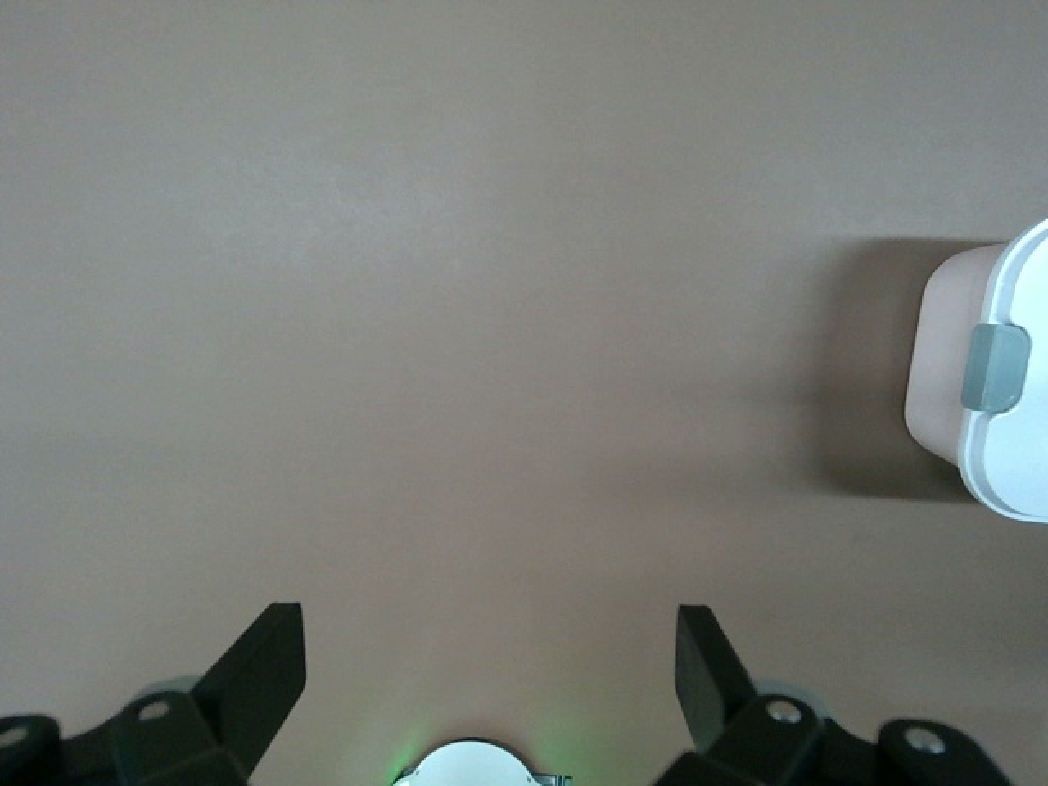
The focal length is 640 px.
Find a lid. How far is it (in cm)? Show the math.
Position in the image: (1002, 454)
Opposite edges: (1002, 252), (1002, 513)
Span in pixels = 513 − 252 = 261 px
Real span ≈ 20.1 cm
Depth = focal length × real span ÷ span in pixels = 640 × 20.1 ÷ 261 = 49.3 cm
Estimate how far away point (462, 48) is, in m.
0.585
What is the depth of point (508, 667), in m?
0.697
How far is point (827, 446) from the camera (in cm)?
64.2
